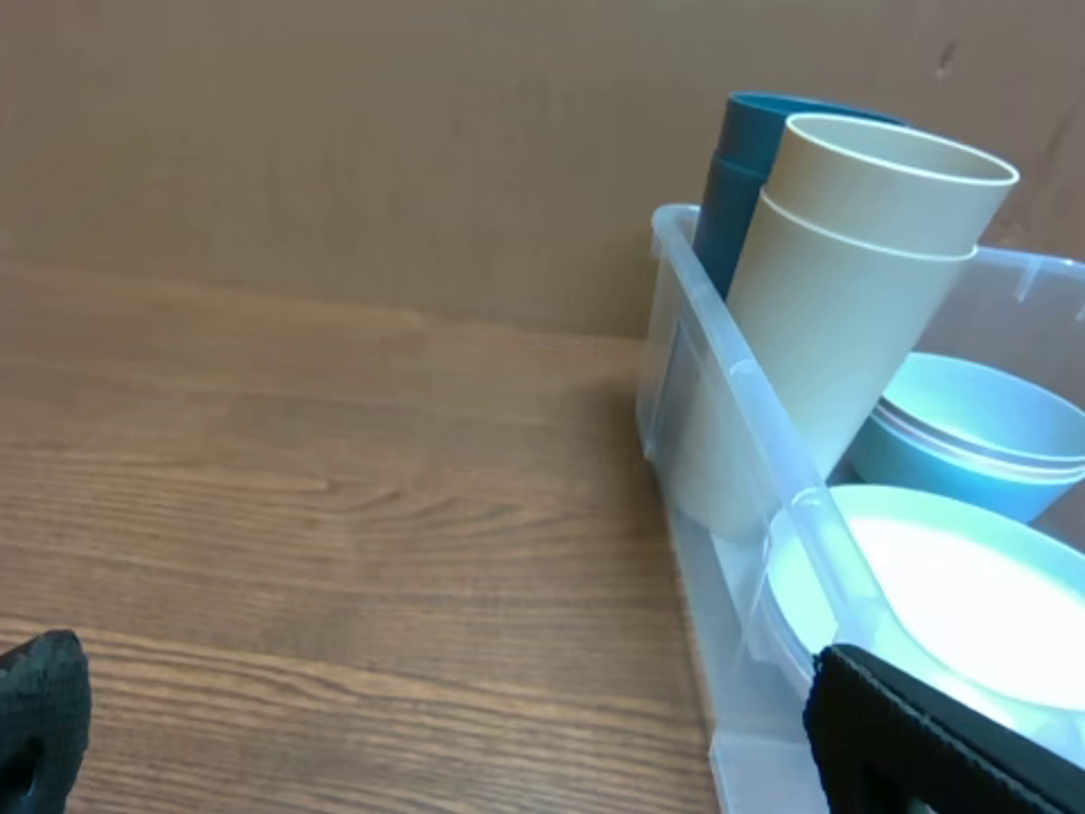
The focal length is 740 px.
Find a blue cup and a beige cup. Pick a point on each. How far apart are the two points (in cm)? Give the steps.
Blue cup: at (756, 111), depth ≈ 36.6 cm
Beige cup: at (896, 188), depth ≈ 27.0 cm
Gap across the image ≈ 6.9 cm
Depth gap = 36.6 - 27.0 = 9.6 cm
Distance = √(gap across the image² + depth gap²) = √(6.9² + 9.6²) = 11.8 cm
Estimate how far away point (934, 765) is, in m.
0.07
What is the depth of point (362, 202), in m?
0.58
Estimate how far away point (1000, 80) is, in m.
0.50
